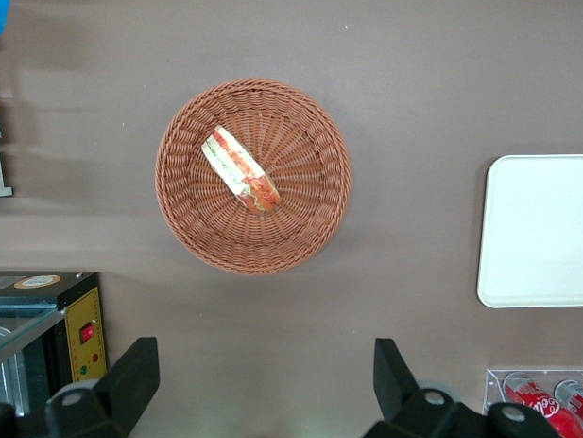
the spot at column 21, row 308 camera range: 511 millimeters.
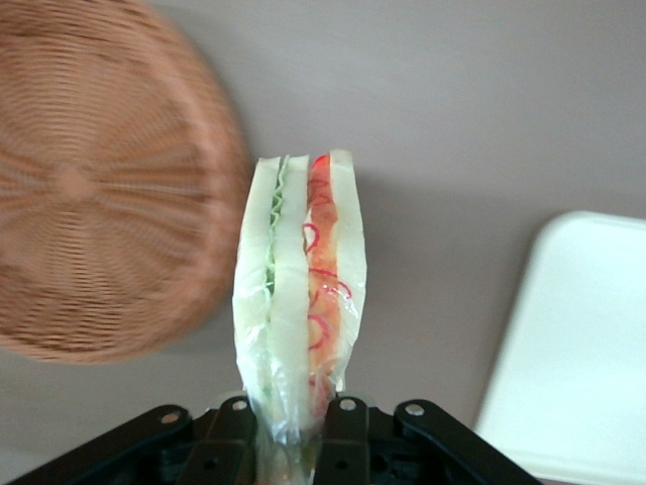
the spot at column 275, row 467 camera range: 115 millimeters.
